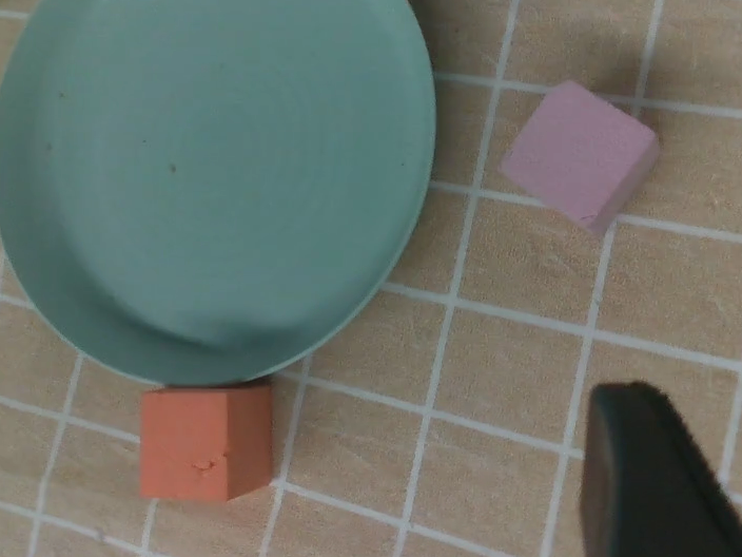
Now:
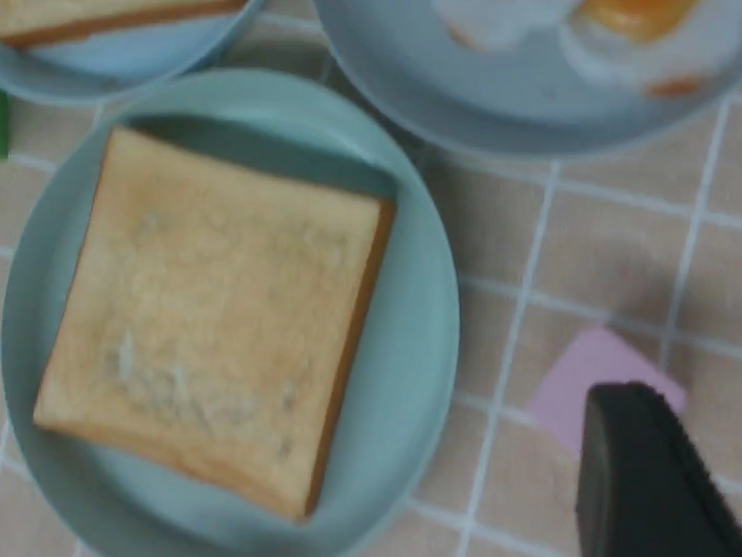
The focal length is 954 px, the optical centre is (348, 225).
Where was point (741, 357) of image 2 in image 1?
[708, 115]
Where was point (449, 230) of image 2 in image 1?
[423, 30]
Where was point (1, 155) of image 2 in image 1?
out of view
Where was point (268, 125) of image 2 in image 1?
out of view
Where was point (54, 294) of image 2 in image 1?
[41, 131]
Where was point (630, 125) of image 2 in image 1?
out of view
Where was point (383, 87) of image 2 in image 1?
out of view
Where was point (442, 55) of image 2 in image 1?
out of view
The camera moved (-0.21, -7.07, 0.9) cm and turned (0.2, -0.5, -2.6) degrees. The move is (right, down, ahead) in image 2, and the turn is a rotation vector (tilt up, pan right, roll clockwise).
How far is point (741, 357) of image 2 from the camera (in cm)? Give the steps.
Same point in image 1: (708, 115)
Lens distortion: small
Without the rotation = (708, 115) rotated by (-0.2, 0.5, 2.6) degrees = (722, 135)
Parallax in y = 135 − 357 = -222 px
Pixels from centre = 135 − 225 = -90 px
Depth = (focal length × move down − pixels from centre × move ahead) ÷ parallax = (954 × (-7.07) − (-90) × 0.9) ÷ (-222) = (-6744.78 − (-81)) ÷ (-222) = -6663.78 ÷ (-222) = 30.0 cm
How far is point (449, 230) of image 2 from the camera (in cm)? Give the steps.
Same point in image 1: (423, 30)
Lens distortion: small
Without the rotation = (423, 30) rotated by (-0.2, 0.5, 2.6) degrees = (440, 37)
Parallax in y = 37 − 230 = -193 px
Pixels from centre = 37 − 225 = -188 px
Depth = (focal length × move down − pixels from centre × move ahead) ÷ parallax = (954 × (-7.07) − (-188) × 0.9) ÷ (-193) = (-6744.78 − (-169.2)) ÷ (-193) = -6575.58 ÷ (-193) = 34.1 cm
